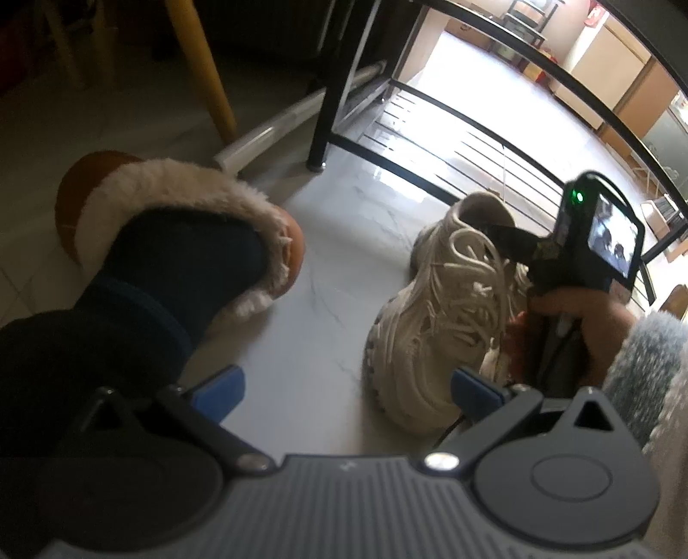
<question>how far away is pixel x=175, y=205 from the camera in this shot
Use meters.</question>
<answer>~0.192 m.</answer>
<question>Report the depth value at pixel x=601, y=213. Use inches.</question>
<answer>~6.1 in.</answer>
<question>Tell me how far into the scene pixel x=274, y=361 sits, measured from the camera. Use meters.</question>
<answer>~0.268 m.</answer>
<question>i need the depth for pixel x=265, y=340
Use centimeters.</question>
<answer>~27.4 cm.</answer>
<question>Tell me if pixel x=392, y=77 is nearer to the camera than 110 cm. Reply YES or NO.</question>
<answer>YES.</answer>
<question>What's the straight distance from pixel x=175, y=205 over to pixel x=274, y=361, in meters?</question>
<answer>~0.151 m.</answer>
